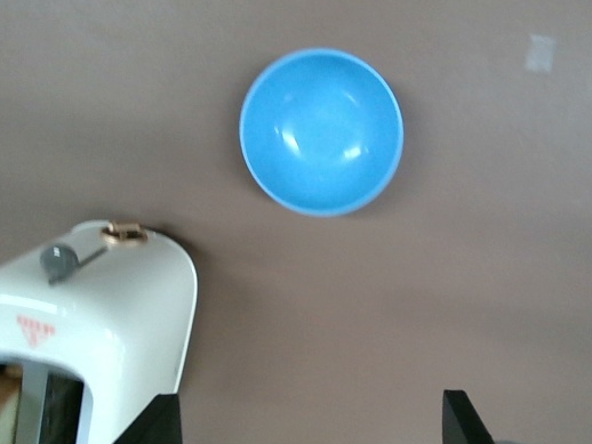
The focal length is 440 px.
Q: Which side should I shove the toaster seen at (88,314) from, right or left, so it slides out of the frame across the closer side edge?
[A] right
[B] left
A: A
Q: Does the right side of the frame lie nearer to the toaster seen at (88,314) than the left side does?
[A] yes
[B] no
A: B
